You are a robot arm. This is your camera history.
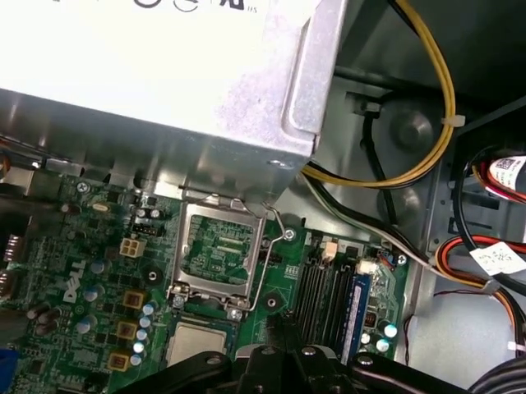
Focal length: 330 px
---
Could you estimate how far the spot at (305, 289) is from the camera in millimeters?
The spot at (305, 289) has a depth from the camera of 200 millimeters.
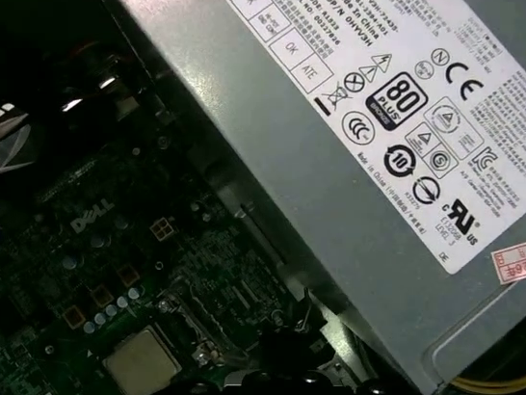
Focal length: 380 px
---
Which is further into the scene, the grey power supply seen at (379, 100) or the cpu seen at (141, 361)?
Between the cpu seen at (141, 361) and the grey power supply seen at (379, 100), the one that lies farther from the camera is the cpu.
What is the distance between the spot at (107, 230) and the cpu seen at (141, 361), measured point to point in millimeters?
The estimated distance from the cpu seen at (141, 361) to the spot at (107, 230) is 75 millimeters.
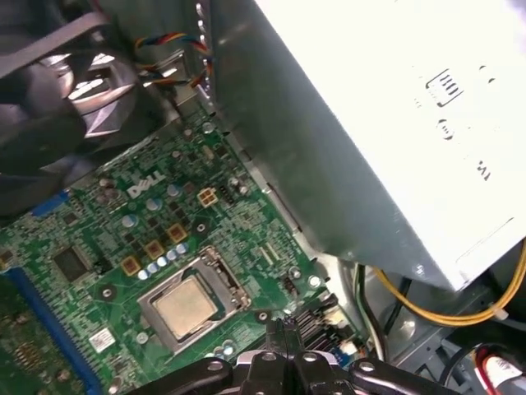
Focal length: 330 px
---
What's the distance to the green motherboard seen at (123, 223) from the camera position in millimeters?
The distance between the lens and the green motherboard seen at (123, 223) is 213 millimeters.
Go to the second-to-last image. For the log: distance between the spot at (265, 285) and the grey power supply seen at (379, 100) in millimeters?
The vector from the spot at (265, 285) to the grey power supply seen at (379, 100) has a length of 155 millimeters.
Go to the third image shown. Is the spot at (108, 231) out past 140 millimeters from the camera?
yep
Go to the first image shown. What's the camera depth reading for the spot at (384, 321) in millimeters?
The camera depth at the spot at (384, 321) is 199 millimeters.
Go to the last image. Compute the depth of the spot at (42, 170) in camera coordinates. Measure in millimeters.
The camera is separated from the spot at (42, 170) by 157 millimeters.
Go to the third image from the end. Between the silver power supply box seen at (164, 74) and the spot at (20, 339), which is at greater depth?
Of the silver power supply box seen at (164, 74) and the spot at (20, 339), the one sitting further away is the spot at (20, 339).
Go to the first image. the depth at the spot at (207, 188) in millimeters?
In camera coordinates, the spot at (207, 188) has a depth of 183 millimeters.
